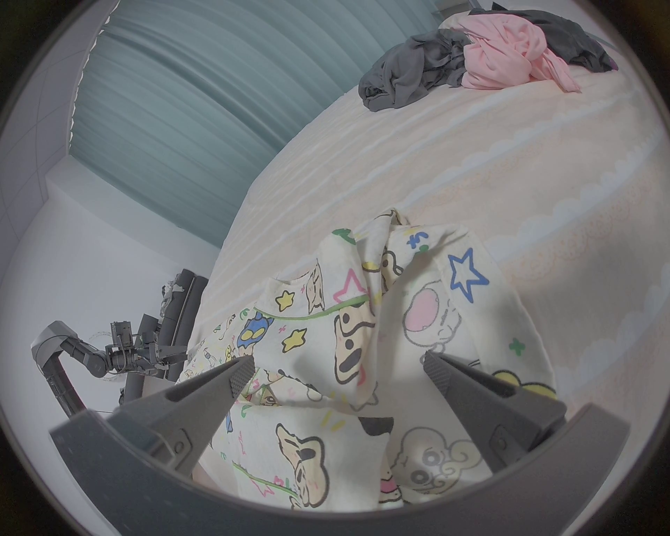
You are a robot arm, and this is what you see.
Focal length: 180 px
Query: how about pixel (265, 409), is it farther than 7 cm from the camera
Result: Yes
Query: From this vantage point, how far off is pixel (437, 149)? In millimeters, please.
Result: Looks like 147 mm.
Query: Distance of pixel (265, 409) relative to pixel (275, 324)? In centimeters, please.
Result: They're about 7.4 cm apart.
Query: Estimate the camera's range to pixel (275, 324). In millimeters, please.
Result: Close to 157 mm.
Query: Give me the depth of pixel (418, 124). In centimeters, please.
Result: Roughly 18.6 cm.
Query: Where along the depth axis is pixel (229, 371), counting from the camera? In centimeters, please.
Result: Looks like 6.8 cm.
